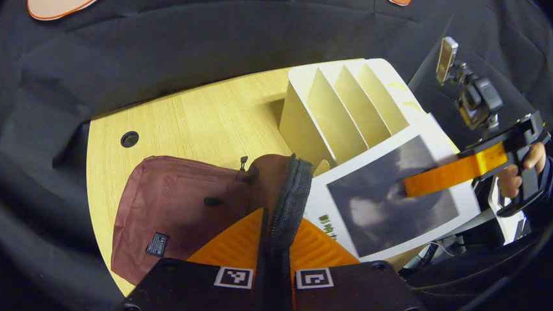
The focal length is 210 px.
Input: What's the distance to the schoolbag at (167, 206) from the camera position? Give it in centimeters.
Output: 30.7 cm
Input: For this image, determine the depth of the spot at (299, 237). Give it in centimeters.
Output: 11.0 cm
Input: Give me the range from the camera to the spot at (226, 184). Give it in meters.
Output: 0.347 m
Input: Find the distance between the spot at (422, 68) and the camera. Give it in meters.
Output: 0.861 m
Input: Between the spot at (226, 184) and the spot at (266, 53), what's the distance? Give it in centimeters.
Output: 42.1 cm
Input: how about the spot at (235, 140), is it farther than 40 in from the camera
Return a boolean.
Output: false
